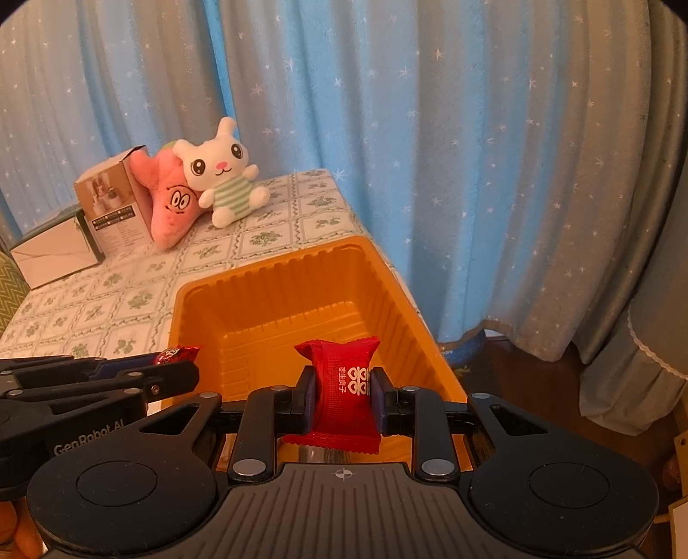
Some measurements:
camera-to-spot at (478, 55) distance - 19.7 in
the spot at (465, 262) z distance from camera - 34.9 in
camera-to-spot at (547, 350) distance - 40.8 in
lens-to-spot at (431, 86) distance - 23.1 in
depth at the spot at (155, 531) - 1.4 in
the spot at (175, 432) observed depth - 2.9 in
the spot at (469, 204) camera depth - 29.8 in
measured distance the spot at (478, 55) to the spot at (431, 86) - 5.4 in
